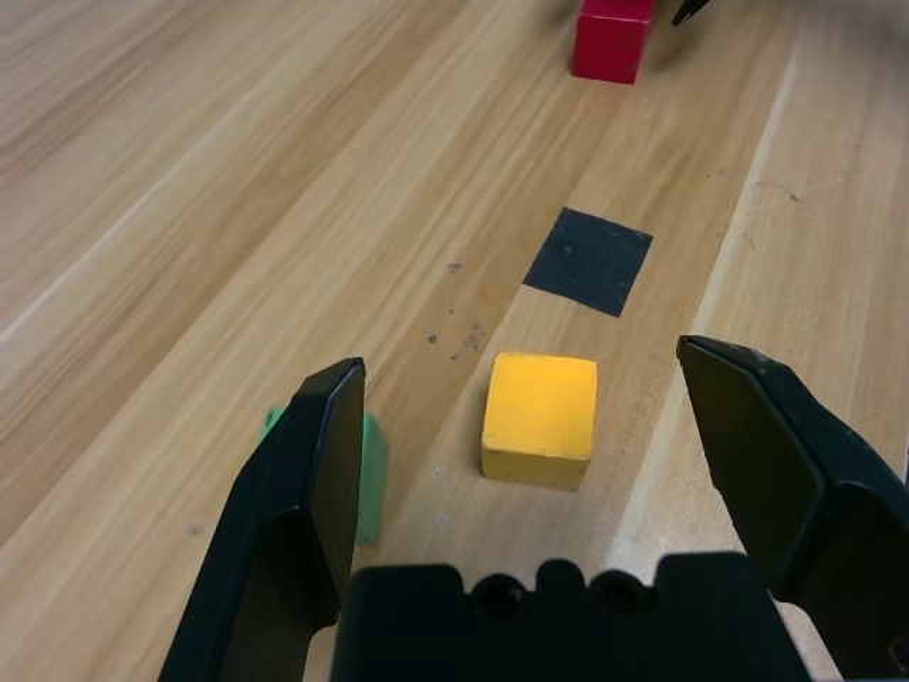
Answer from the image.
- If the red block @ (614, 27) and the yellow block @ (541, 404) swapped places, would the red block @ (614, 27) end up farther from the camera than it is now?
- no
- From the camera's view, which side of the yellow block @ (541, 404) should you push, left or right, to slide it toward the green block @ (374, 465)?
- right
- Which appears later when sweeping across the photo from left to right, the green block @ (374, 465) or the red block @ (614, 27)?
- the red block
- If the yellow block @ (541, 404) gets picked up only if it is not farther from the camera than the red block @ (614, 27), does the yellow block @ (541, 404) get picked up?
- yes
